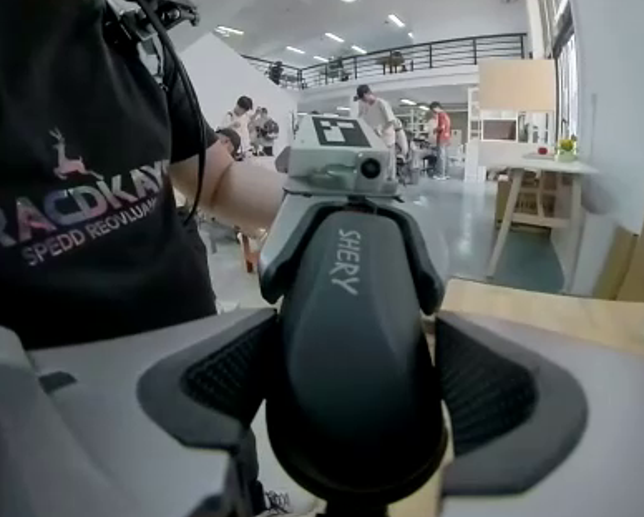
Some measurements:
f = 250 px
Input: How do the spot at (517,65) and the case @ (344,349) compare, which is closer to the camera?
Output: The case @ (344,349).
